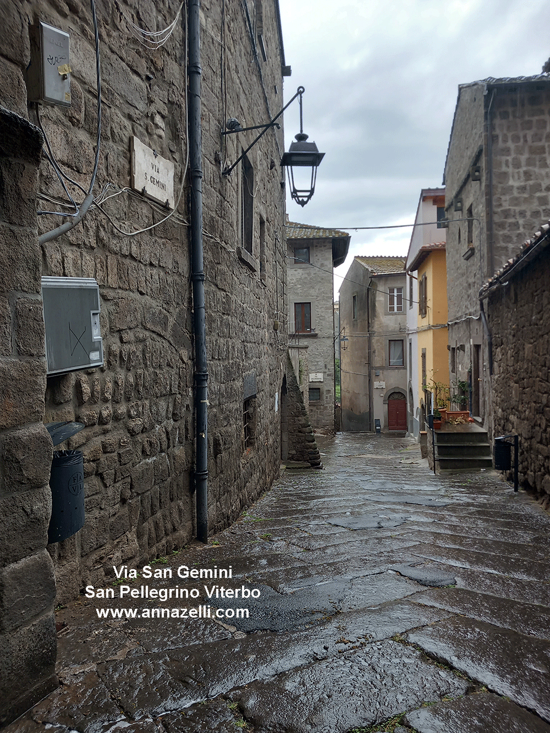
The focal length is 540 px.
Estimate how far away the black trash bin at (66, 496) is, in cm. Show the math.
Edge pixels: (66, 450), (63, 540)
Physical size ≈ 38.9 cm
Size in the image = √((66 - 63)² + (540 - 450)²) = 90 px
Distance = focal length × physical size / size in the image = 540 × 38.9 / 90 = 233.4 cm
